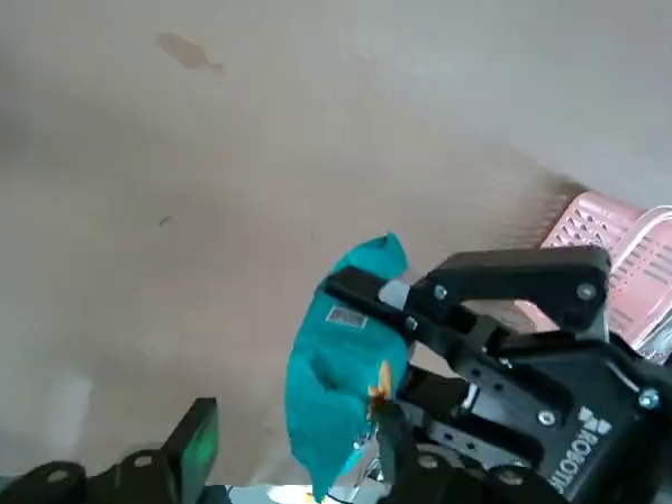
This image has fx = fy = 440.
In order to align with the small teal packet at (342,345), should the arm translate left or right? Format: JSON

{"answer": "right"}

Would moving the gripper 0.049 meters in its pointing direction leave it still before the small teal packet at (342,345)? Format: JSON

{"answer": false}

